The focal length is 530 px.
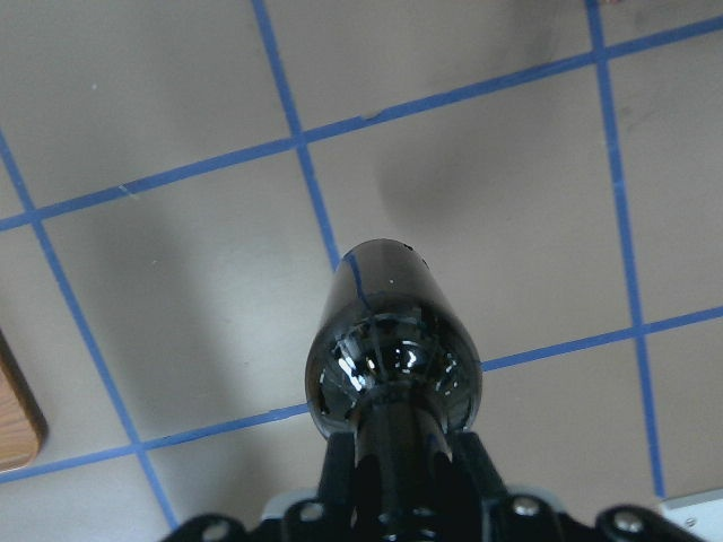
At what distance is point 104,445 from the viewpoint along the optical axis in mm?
517

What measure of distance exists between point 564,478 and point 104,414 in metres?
0.453

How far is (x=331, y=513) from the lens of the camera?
0.367 ft

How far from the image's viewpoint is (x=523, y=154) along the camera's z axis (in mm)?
428

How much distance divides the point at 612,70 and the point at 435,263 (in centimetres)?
20.5

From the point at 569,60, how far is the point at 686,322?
25.3 cm

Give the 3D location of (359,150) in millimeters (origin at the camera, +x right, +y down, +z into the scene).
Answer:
(-3, -99, 430)

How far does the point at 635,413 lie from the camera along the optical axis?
19.48 inches

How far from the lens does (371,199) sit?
17.37 inches

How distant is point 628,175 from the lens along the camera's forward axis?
43.2 centimetres

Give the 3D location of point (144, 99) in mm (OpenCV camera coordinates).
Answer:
(-177, -138, 422)

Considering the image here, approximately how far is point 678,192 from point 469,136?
0.181 metres

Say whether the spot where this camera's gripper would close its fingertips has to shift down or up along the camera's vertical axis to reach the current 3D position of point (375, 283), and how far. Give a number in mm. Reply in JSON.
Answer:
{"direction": "up", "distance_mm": 52}

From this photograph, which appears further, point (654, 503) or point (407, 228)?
point (654, 503)

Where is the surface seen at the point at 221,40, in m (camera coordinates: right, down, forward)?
(-0.110, -0.180, 0.408)

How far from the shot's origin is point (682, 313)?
465 mm

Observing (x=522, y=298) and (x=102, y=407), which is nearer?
(x=522, y=298)

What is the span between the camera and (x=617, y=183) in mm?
434

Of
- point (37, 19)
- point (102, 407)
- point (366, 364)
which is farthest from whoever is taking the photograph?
point (102, 407)

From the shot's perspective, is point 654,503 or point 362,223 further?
point 654,503

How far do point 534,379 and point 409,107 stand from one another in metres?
0.270

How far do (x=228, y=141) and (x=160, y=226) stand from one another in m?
0.095

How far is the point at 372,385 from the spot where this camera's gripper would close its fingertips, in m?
0.028

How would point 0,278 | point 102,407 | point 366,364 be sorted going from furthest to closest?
point 102,407
point 0,278
point 366,364

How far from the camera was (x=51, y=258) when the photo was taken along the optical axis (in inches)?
18.18

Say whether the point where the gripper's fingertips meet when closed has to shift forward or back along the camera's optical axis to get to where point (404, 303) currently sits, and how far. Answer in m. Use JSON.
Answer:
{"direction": "forward", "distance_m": 0.042}

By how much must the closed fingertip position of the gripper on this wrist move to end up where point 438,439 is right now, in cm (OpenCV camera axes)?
(0.9, -1.0, -1.3)
